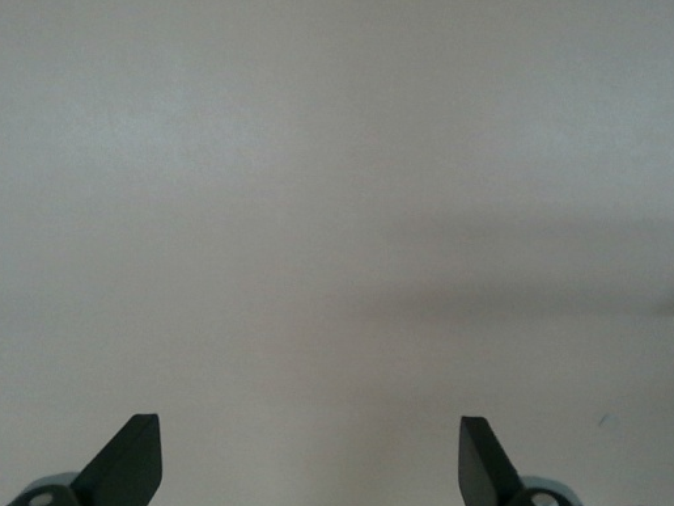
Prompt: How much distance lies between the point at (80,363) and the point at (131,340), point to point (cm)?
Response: Roughly 7.2 cm in a straight line.

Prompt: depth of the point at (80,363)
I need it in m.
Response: Somewhere near 0.626 m.

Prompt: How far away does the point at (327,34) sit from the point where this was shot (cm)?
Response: 56.9 cm.

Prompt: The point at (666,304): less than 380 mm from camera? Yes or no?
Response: No.

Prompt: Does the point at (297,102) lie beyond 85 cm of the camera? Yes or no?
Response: No.

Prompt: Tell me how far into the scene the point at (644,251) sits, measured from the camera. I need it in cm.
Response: About 61.9 cm.

